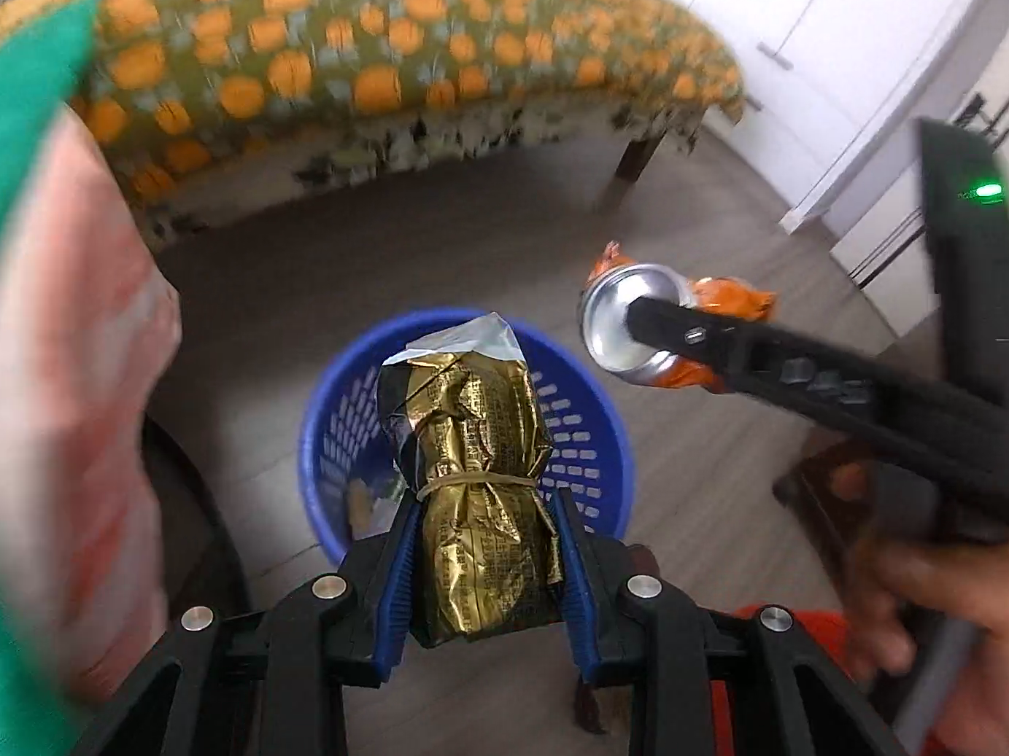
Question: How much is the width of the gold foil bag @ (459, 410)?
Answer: 0.034 meters

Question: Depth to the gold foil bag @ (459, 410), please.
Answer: 0.110 meters

